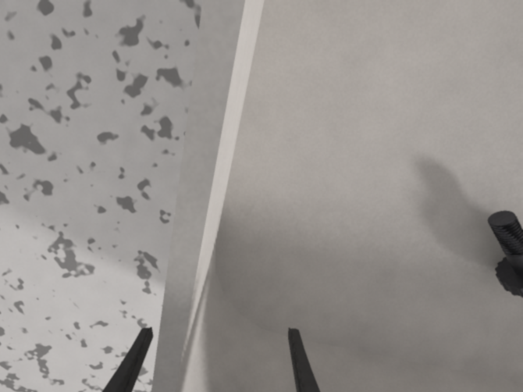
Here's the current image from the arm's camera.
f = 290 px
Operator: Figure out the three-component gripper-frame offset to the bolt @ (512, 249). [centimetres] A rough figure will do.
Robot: Right by 10 centimetres, up by 2 centimetres, forward by 2 centimetres
